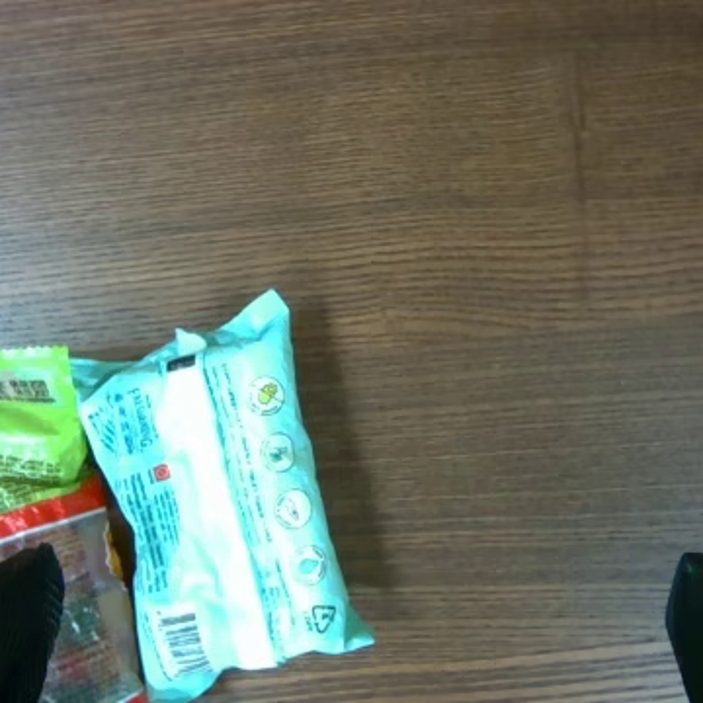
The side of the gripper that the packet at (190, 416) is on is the left.
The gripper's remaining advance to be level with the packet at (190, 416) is 10.7 centimeters.
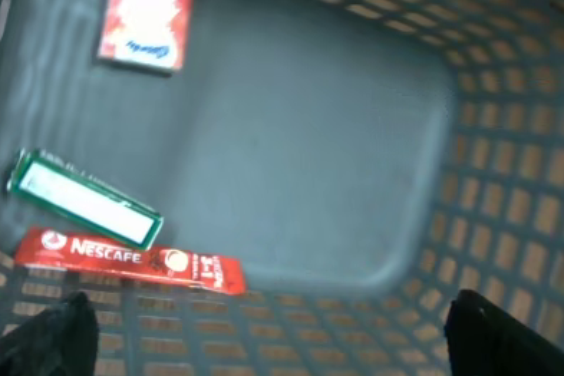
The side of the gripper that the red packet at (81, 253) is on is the left.
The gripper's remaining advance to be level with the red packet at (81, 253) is 17.5 centimeters.
